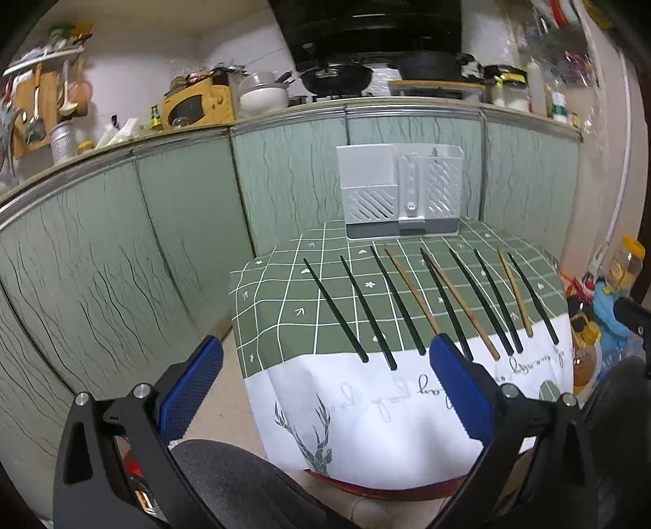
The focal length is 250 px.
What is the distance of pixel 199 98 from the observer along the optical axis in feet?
2.94

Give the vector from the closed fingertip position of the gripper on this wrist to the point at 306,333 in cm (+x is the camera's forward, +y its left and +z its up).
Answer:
(16.3, 2.3, -4.1)

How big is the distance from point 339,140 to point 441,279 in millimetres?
610

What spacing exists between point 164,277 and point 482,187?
40.59 inches

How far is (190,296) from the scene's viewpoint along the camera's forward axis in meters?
0.73

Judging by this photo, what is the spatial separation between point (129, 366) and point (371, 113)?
1.02 meters

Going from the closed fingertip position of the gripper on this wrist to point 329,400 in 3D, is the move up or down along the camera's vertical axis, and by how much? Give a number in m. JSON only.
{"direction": "down", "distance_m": 0.092}

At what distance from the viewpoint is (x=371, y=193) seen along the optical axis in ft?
1.44

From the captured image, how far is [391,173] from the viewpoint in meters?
0.43

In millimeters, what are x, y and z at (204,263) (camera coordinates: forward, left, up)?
(789, 414, 19)

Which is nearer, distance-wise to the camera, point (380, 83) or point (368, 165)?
point (368, 165)

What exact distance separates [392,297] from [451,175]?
0.27m

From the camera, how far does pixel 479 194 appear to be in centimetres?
70.2

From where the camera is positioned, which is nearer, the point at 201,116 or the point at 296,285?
the point at 296,285

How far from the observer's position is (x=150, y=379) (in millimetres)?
534

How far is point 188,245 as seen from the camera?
0.71 m

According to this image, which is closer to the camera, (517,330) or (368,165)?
(517,330)

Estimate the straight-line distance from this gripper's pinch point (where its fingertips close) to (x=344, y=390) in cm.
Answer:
12.3

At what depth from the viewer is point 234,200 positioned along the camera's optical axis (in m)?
0.93

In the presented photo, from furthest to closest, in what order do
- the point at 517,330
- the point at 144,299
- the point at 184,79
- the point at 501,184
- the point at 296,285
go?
the point at 184,79 → the point at 501,184 → the point at 144,299 → the point at 296,285 → the point at 517,330

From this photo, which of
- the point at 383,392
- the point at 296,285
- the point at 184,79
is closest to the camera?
the point at 383,392

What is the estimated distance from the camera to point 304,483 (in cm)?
38.2

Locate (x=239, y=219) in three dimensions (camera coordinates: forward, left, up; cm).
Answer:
(97.1, 35.3, 20.5)

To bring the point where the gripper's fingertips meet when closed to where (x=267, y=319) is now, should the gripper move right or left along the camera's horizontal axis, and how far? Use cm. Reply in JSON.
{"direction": "left", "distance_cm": 7.6}

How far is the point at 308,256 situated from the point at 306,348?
21.6cm

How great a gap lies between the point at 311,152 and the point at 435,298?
26.73 inches

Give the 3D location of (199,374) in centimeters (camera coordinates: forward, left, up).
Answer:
(8.2, 4.8, -4.1)
